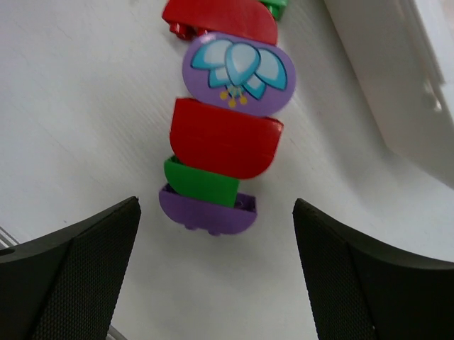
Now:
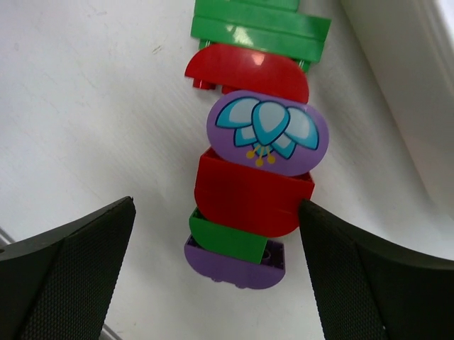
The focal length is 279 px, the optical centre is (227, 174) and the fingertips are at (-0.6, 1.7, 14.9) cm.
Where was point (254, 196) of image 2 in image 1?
[228, 138]
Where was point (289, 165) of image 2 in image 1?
[260, 105]
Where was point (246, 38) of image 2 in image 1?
out of view
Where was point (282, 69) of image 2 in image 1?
[253, 12]
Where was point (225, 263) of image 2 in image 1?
[199, 208]
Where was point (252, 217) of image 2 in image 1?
[226, 160]
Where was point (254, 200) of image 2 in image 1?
[228, 142]
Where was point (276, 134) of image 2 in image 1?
[247, 75]
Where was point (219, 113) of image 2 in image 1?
[194, 55]
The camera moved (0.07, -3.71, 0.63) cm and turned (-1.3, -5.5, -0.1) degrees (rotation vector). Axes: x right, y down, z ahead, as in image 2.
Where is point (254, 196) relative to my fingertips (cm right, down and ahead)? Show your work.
Same point in image 1: (228, 138)
Lens distortion: small
Corrected for the turn = (228, 138) rotated by (1.3, 5.5, 0.1) degrees = (255, 131)
Shift in y = 131 − 196 = -65 px
Pixels from centre = 131 − 174 = -43 px
Depth = (focal length × move down − pixels from centre × move ahead) / shift = (279 × (-3.71) − (-43) × 0.63) / (-65) = (-1035.09 − (-27.09)) / (-65) = -1008 / (-65) = 15.5 cm
Right of the camera = (x − centre x) × depth / focal length = (254 − 227) × 15.5 / 279 = 1.5 cm
Down from the camera = (y − centre y) × depth / focal length = (196 − 174) × 15.5 / 279 = 1.2 cm
Offset = (right, down, depth) − fingertips = (1.5, 1.2, 15.5) − (-0.6, 1.7, 14.9) = (2.1, -0.5, 0.6) cm
If I closed now, would that point be between the fingertips? maybe
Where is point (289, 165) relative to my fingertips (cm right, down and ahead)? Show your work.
Same point in image 1: (260, 105)
Lens distortion: small
Corrected for the turn = (260, 105) rotated by (1.3, 5.5, 0.1) degrees = (288, 97)
Shift in y = 97 − 165 = -68 px
Pixels from centre = 97 − 174 = -77 px
Depth = (focal length × move down − pixels from centre × move ahead) / shift = (279 × (-3.71) − (-77) × 0.63) / (-68) = (-1035.09 − (-48.51)) / (-68) = -986.58 / (-68) = 14.5 cm
Right of the camera = (x − centre x) × depth / focal length = (289 − 227) × 14.5 / 279 = 3.2 cm
Down from the camera = (y − centre y) × depth / focal length = (165 − 174) × 14.5 / 279 = -0.5 cm
Offset = (right, down, depth) − fingertips = (3.2, -0.5, 14.5) − (-0.6, 1.7, 14.9) = (3.8, -2.2, -0.4) cm
If I closed now, would that point be between the fingertips? maybe
